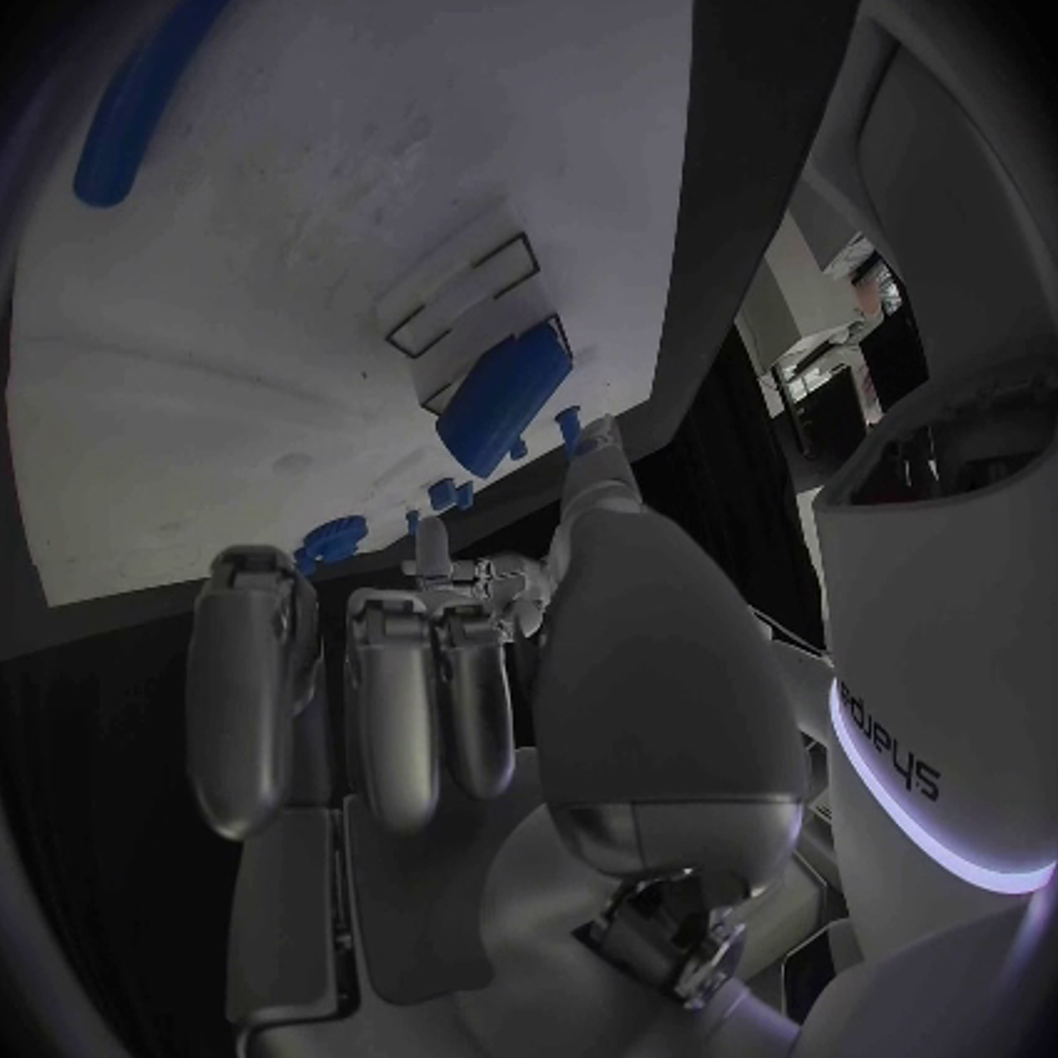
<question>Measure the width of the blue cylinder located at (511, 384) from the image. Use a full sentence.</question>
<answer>Measured across, the blue cylinder located at (511, 384) comes to 3.0 cm.</answer>
